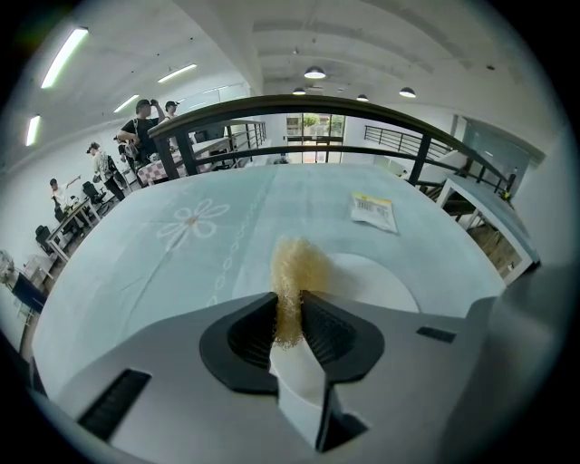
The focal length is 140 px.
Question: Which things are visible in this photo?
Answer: The photo shows a gripper, a scrubber, a white plate, a small packet, a covered table, dark railings, ceiling lights and several people.

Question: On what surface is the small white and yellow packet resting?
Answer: The packet is resting on the table covered with a pale blue cloth.

Question: How do the spot at pixel <339, 140> and the yellow scrubber at <294, 269> compare, which is closer to the camera?
Answer: the yellow scrubber at <294, 269>

Question: Pick the nearer of the spot at pixel <372, 220> and the spot at pixel <314, 111>.
Answer: the spot at pixel <372, 220>

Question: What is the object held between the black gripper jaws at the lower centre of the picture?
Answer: A yellowish scrubber

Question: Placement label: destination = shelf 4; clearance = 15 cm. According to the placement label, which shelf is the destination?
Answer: The destination is shelf 4.

